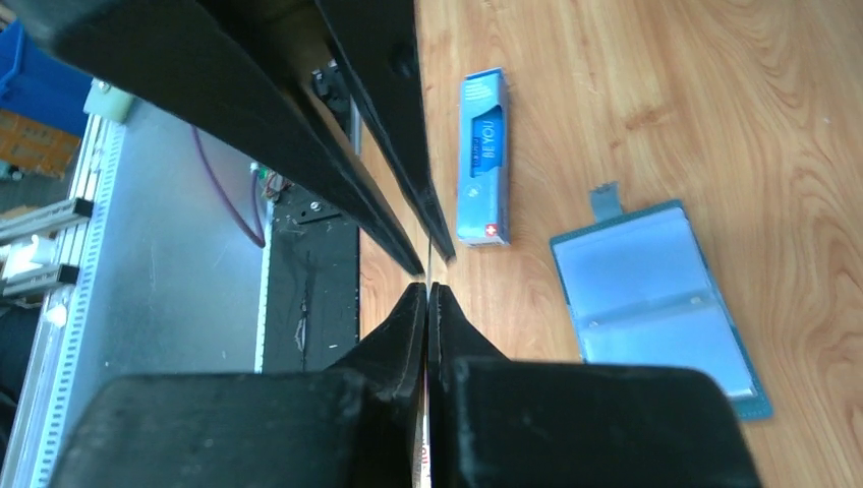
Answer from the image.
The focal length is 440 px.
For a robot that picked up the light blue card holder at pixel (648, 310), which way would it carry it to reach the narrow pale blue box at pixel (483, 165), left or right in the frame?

Left

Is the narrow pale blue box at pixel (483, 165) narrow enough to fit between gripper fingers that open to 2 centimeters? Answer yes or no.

No

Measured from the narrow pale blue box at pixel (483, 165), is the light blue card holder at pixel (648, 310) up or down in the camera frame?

Down

